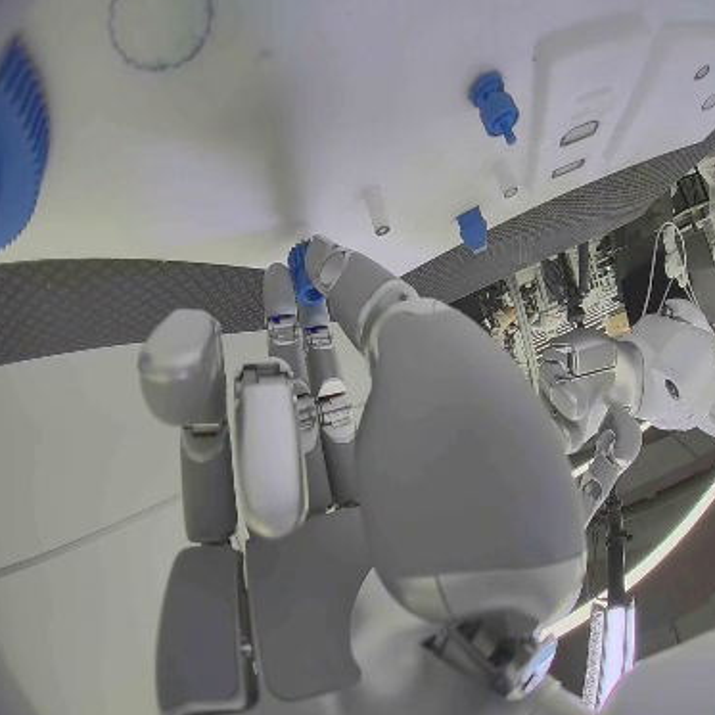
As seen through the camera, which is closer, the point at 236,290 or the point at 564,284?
the point at 236,290

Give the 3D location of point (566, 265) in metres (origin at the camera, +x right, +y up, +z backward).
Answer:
(0.587, 0.209, -0.565)

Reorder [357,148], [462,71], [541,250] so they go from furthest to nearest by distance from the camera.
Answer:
[541,250]
[357,148]
[462,71]

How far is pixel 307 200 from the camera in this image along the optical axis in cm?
11.1

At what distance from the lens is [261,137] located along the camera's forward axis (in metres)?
0.070

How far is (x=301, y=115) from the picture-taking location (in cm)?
6.8

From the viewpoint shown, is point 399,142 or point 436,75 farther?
point 399,142

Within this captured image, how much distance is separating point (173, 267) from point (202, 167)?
0.076m

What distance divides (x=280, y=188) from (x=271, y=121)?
32mm

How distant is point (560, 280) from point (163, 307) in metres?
0.812

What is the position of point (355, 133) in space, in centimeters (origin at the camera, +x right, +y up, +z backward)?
(-0.2, 6.6, -8.2)

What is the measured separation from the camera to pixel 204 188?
8.0 centimetres

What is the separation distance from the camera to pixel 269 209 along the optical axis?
0.354 feet

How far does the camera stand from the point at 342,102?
68 mm

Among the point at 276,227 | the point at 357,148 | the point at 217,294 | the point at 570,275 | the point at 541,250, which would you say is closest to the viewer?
the point at 357,148

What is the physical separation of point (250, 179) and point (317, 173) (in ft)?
0.090

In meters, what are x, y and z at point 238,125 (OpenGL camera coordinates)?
(-0.037, 0.056, -0.063)

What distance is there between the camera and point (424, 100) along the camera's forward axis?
0.073 meters

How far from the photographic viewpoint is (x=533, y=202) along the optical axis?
6.99 inches

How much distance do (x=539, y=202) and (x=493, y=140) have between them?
0.130 meters

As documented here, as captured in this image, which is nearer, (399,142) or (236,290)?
(399,142)

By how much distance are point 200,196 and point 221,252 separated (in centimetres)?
4.4

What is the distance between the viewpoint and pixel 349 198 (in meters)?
0.121
